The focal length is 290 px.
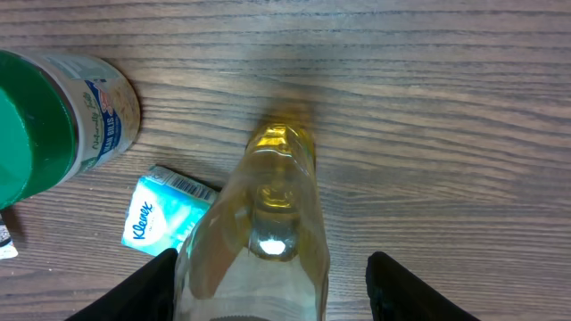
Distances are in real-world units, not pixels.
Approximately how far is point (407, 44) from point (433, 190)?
9.7cm

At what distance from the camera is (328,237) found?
21.0cm

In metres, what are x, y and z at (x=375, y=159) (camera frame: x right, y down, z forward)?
(0.061, 0.000, 0.191)

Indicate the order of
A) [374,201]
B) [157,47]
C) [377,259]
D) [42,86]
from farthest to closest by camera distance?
[374,201] > [157,47] > [42,86] > [377,259]

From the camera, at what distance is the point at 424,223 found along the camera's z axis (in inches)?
8.01

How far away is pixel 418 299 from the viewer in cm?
6.3

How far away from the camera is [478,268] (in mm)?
213

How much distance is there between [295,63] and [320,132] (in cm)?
4.5

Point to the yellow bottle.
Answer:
(277, 222)

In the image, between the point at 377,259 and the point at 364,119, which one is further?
the point at 364,119

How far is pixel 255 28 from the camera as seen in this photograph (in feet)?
0.559

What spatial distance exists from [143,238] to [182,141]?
6.8cm

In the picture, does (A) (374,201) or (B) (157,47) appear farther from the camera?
(A) (374,201)

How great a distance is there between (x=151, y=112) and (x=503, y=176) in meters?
0.237

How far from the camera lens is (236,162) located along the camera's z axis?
19.6 cm

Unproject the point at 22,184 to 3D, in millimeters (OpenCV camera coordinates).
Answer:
(-104, 10, 114)

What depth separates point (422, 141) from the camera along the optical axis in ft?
0.610

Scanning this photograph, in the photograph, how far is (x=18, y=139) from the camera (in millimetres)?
109
